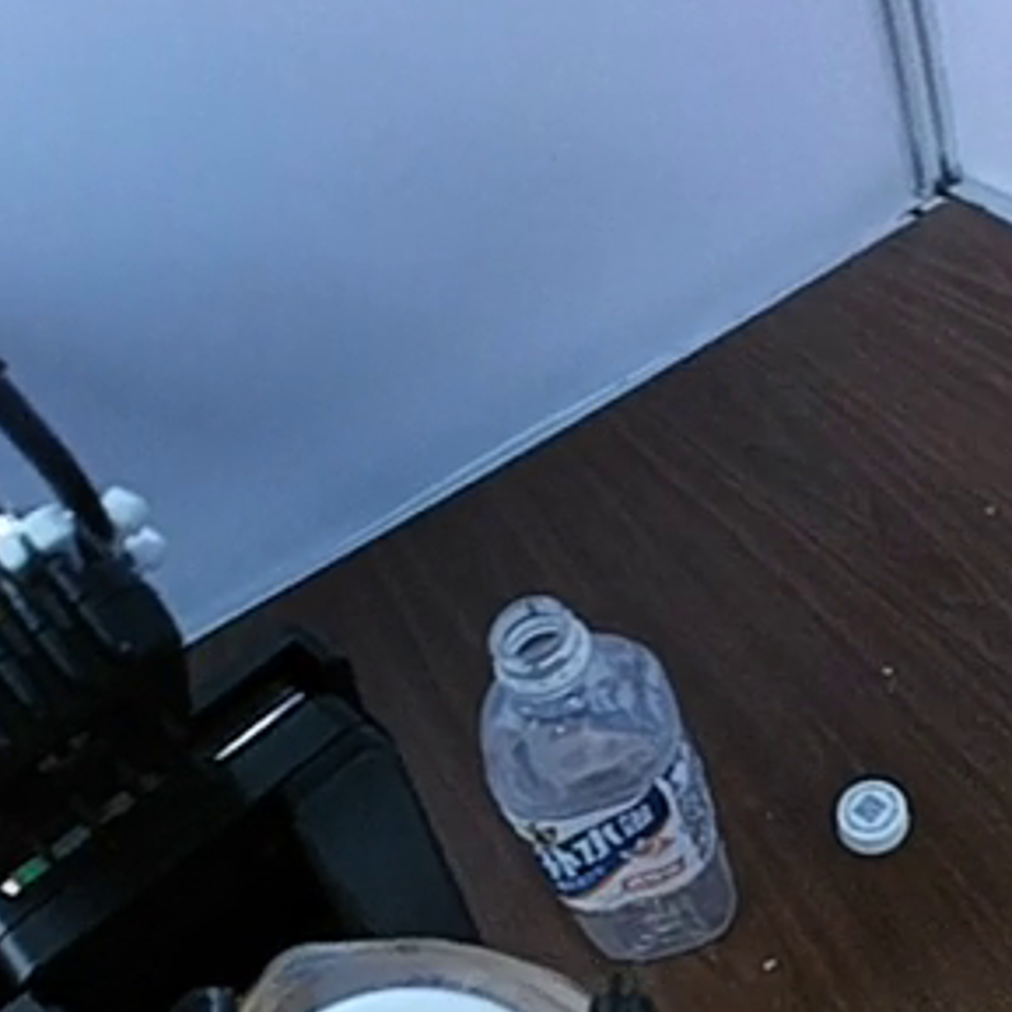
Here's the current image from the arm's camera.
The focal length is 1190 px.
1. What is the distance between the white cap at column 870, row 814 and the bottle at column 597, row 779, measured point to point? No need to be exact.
7in.
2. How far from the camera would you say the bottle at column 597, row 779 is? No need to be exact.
14in.
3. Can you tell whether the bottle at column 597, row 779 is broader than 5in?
No.
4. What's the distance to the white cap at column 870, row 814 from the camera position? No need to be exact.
18in.
